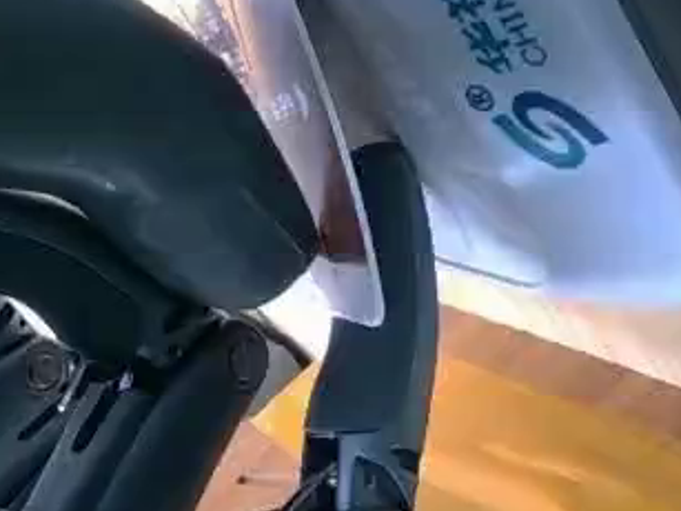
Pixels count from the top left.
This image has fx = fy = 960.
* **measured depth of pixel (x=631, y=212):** 8.1 cm
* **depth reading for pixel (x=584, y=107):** 7.6 cm
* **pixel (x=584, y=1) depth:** 7.0 cm
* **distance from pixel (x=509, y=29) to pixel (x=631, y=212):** 1.9 cm
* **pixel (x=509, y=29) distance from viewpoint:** 7.6 cm
